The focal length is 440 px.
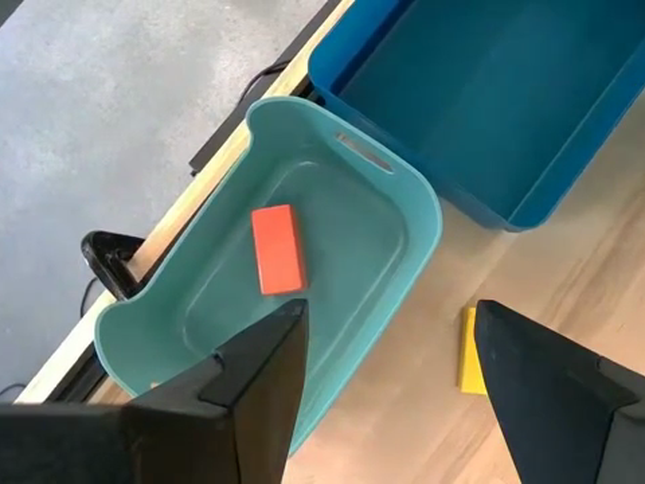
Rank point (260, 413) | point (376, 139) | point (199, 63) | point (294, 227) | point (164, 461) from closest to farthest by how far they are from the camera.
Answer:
point (164, 461)
point (260, 413)
point (376, 139)
point (294, 227)
point (199, 63)

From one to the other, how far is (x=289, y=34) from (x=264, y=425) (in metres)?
1.355

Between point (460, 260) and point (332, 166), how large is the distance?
0.120 metres

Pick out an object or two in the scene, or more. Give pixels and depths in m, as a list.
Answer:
- teal bin (390, 256): 0.324 m
- red block (276, 249): 0.308 m

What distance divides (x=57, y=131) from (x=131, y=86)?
0.253 m

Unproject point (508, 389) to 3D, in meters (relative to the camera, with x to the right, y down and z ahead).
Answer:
(0.037, 0.030, 0.084)

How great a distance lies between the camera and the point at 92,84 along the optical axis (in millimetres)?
1340

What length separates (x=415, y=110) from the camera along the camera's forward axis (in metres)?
0.336

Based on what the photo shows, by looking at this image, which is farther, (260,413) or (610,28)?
(610,28)

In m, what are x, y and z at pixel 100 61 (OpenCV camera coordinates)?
(-0.654, -0.535, 1.345)

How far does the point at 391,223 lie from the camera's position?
327 mm

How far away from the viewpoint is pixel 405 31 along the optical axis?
0.343m

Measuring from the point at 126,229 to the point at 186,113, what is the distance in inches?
14.53

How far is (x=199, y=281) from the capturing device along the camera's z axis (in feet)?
1.104

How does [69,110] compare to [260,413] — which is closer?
[260,413]

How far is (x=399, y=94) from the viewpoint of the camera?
339 millimetres

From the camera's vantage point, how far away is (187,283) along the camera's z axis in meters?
0.331

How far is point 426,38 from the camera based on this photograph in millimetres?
341
